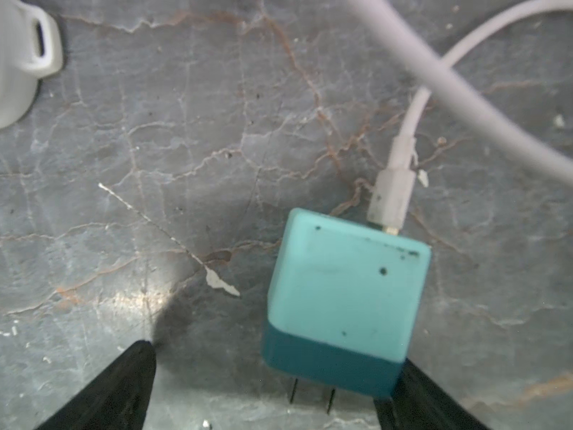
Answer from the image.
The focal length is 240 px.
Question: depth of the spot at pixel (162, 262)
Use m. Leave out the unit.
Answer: 0.091

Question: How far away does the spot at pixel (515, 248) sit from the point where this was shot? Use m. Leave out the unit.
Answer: 0.100

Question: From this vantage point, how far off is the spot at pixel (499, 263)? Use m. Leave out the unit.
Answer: 0.100

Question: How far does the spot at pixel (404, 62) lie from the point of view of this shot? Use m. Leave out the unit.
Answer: 0.089

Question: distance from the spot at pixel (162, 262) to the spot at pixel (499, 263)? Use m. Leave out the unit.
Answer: 0.129

